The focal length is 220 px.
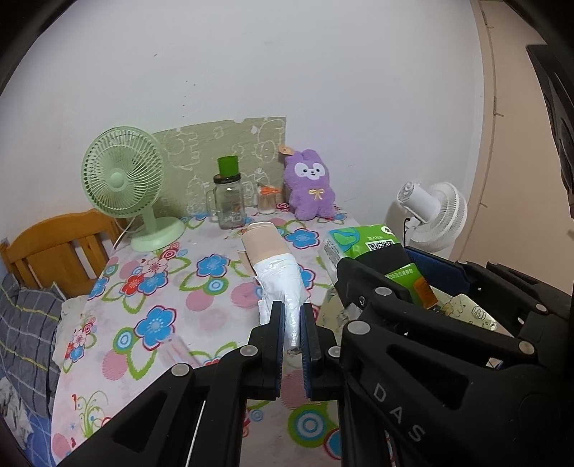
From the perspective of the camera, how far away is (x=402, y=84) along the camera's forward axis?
1.845 feet

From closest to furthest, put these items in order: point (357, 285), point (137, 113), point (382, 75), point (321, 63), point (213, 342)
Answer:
point (357, 285)
point (213, 342)
point (137, 113)
point (321, 63)
point (382, 75)

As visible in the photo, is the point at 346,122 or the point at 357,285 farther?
the point at 346,122

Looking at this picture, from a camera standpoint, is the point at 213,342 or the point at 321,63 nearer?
the point at 213,342

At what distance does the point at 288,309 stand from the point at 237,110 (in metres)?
0.617

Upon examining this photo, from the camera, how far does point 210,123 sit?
0.526m

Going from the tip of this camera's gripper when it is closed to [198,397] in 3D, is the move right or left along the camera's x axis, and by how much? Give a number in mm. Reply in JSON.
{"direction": "left", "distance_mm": 30}

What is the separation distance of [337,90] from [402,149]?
1.163 feet

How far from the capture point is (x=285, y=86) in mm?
516

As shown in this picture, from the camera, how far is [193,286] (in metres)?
0.389

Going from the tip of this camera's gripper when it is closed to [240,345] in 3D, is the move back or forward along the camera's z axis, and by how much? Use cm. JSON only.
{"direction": "forward", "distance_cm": 16.0}

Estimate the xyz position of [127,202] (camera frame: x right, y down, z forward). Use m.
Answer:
(-0.353, -0.107, 0.378)

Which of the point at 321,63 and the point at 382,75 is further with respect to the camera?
the point at 382,75

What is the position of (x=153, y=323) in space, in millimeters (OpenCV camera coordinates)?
(-230, 122, 310)

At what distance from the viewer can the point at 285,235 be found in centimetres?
54.0

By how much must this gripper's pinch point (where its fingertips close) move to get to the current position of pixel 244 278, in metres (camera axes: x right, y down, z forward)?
(-0.084, 0.017, 0.280)

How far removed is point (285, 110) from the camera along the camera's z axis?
22.08 inches

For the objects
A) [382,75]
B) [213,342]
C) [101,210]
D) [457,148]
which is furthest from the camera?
[457,148]

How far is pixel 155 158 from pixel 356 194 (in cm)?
67.0

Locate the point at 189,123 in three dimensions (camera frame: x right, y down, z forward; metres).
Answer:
(-0.284, -0.365, 0.506)

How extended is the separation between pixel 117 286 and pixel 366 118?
0.869m

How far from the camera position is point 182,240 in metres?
0.529

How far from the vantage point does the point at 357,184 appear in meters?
0.758

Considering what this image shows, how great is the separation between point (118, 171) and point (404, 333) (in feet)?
1.653

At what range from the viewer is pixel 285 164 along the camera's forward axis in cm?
65.5

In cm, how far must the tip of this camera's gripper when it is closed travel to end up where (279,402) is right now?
17.3

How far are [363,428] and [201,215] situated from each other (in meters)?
0.696
